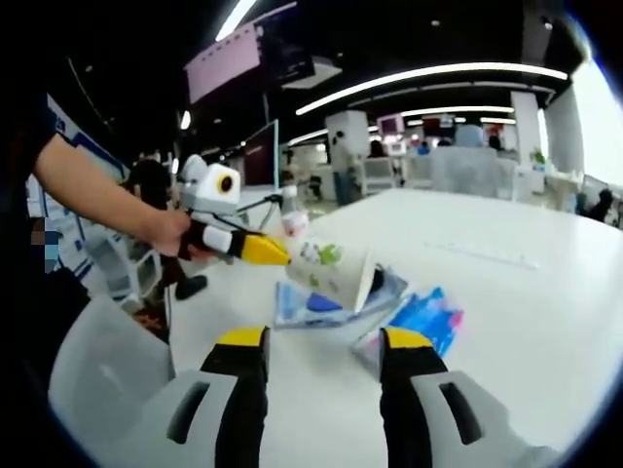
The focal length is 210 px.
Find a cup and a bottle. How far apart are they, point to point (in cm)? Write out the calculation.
Cup: pixel (336, 270), depth ≈ 18.3 cm
Bottle: pixel (295, 218), depth ≈ 46.0 cm
Difference across the image ≈ 10.0 cm
Depth difference = 46.0 - 18.3 = 27.7 cm
Distance = √(difference across the image² + depth difference²) = √(10.0² + 27.7²) = 29.4 cm
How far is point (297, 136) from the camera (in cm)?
548.3
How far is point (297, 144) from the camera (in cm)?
522.9
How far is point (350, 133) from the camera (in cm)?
491.3
